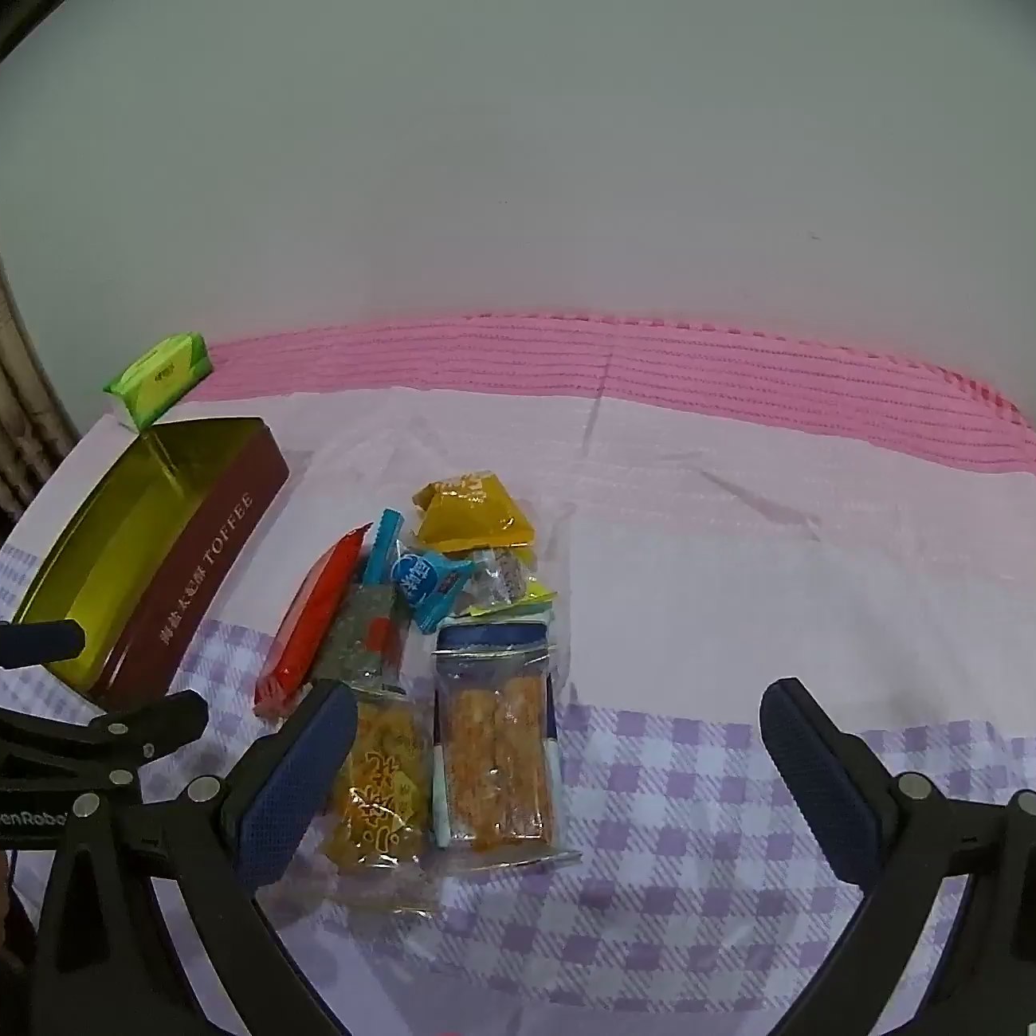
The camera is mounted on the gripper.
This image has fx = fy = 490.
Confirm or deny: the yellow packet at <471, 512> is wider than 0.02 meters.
yes
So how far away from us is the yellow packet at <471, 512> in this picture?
0.234 meters
